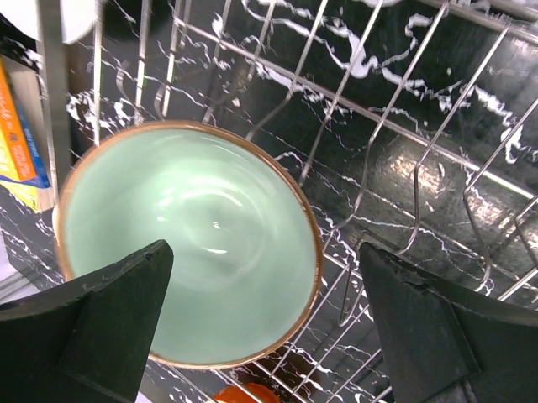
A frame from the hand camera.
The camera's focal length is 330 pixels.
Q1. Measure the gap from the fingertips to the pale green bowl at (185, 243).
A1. Around 2.1 in to the pale green bowl at (185, 243).

